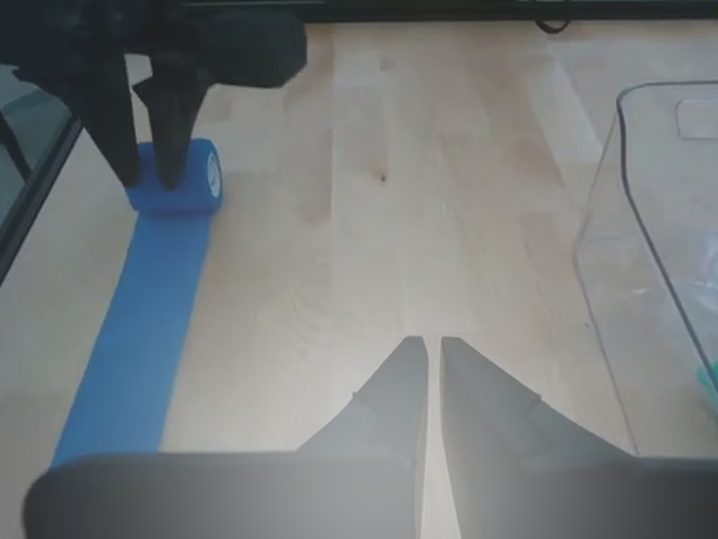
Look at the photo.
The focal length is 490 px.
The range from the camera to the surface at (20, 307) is 29.8 cm.
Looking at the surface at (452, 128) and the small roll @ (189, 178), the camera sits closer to the small roll @ (189, 178).
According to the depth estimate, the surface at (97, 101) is 26.7 cm from the camera.
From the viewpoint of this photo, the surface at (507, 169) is 36.2 cm away.
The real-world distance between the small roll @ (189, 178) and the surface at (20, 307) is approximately 12.5 cm.
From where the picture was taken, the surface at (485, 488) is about 7.0 cm away.
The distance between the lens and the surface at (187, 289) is 30.2 cm.
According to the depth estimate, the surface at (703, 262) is 30.3 cm from the camera.
